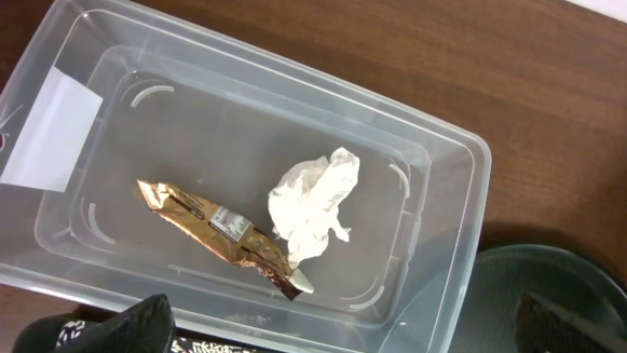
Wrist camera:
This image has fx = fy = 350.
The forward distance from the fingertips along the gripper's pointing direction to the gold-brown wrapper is 18.0 cm.
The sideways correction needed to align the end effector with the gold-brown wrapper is 10.7 cm to the left.
